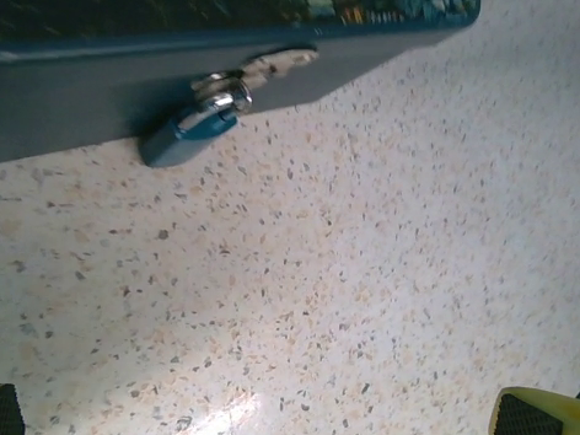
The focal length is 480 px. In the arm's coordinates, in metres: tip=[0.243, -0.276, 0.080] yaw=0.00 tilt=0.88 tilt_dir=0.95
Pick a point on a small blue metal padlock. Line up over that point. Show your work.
Small blue metal padlock: at (194, 130)
Going straight down, the gripper lands at: (125, 381)
Offset right in the image: about 0.006 m
Offset up in the image: about 0.074 m
Image right, in the arm's axes = (cos(yaw), sin(yaw)) = (cos(0.00), sin(0.00)) = (1.000, 0.000)
Image up, in the arm's axes = (-sin(yaw), cos(yaw)) = (0.000, 1.000)
Move = offset right * image right + offset up * image up = 0.006 * (1.000, 0.000) + 0.074 * (0.000, 1.000) = (0.006, 0.074) m
New position = tip + move = (0.243, -0.276) + (0.006, 0.074) = (0.249, -0.202) m
Length of the move = sqrt(0.006^2 + 0.074^2) = 0.074 m
Lined up already (within 0.02 m)? 0.074 >= 0.02, so no
